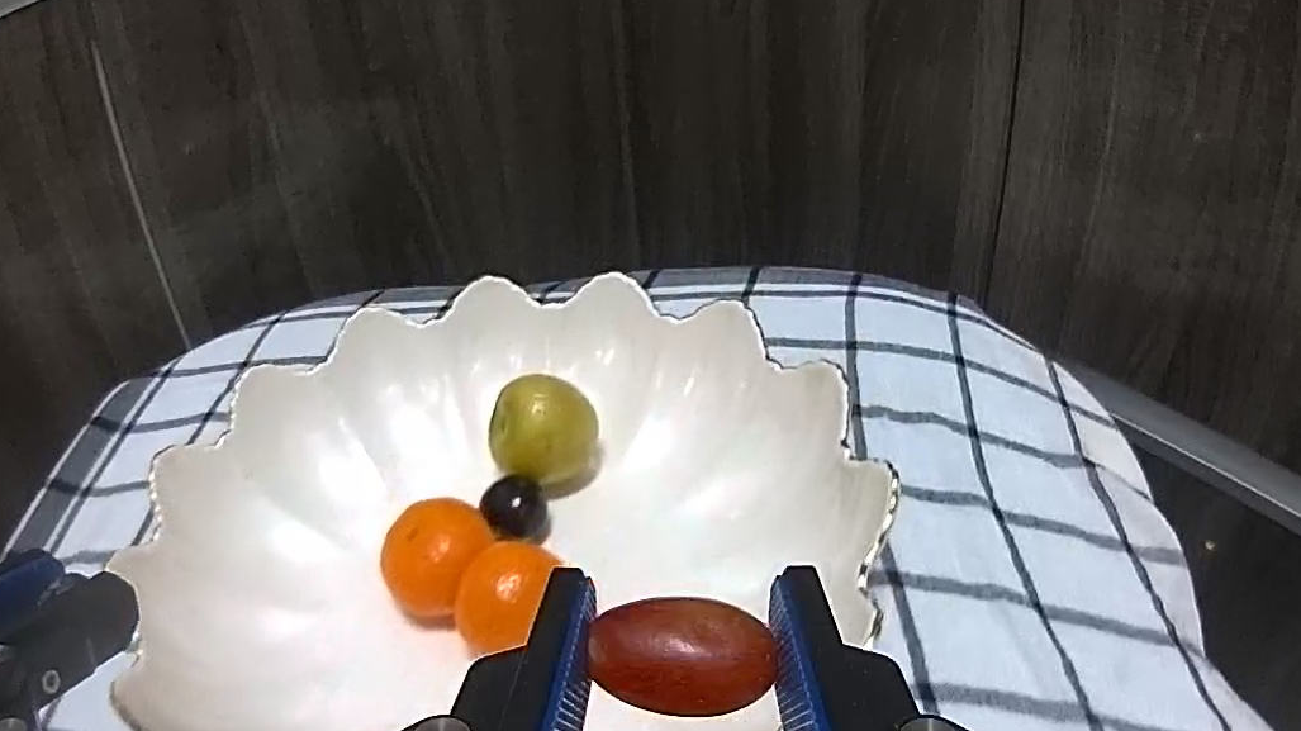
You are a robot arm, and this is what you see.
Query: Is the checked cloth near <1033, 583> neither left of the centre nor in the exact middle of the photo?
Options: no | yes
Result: yes
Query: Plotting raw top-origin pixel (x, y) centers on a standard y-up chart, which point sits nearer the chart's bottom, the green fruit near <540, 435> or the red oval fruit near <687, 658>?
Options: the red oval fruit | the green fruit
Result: the green fruit
